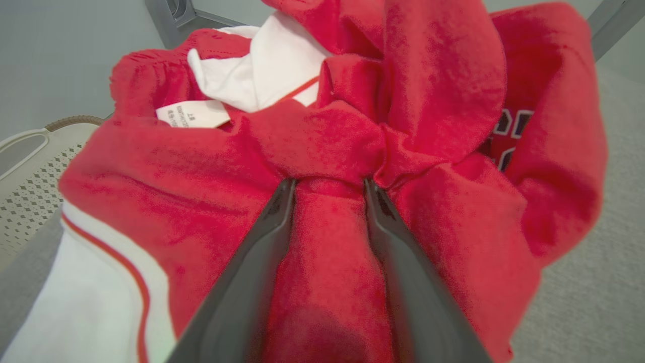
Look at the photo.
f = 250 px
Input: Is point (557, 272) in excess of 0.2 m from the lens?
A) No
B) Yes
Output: A)
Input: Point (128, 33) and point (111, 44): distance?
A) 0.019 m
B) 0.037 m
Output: B)
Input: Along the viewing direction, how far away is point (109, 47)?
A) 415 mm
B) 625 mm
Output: A)
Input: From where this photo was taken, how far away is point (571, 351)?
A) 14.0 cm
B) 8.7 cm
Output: B)
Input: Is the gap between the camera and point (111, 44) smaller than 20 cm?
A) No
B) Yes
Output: A)
